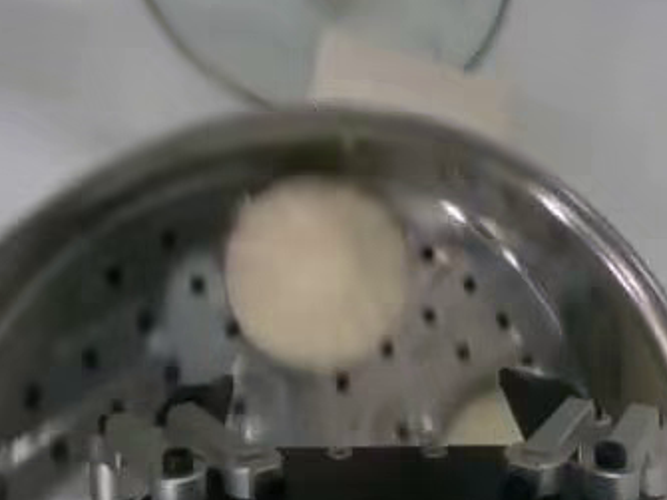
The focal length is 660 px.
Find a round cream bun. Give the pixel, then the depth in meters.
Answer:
(311,269), 0.241 meters

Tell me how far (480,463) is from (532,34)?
406 millimetres

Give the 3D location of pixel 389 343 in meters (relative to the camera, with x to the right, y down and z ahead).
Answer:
(0.024, 0.041, 0.288)

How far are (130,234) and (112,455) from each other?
0.118 m

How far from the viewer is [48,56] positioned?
411 millimetres

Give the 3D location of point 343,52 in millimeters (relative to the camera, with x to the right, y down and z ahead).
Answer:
(4, -74, 245)

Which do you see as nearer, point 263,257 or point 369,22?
point 263,257

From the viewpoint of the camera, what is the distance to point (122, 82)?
1.376 feet

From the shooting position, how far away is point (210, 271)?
273mm

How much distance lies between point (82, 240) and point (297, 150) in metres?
0.088

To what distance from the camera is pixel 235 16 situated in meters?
0.438

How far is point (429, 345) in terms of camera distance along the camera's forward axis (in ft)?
0.959

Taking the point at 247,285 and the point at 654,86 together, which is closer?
the point at 247,285

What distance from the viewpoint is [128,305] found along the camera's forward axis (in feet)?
0.864

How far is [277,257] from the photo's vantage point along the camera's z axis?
0.800 feet

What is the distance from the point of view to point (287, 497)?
0.150m

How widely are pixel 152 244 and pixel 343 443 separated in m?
0.115

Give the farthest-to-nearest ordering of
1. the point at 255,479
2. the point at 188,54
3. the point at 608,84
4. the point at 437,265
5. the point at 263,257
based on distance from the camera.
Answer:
the point at 608,84
the point at 188,54
the point at 437,265
the point at 263,257
the point at 255,479
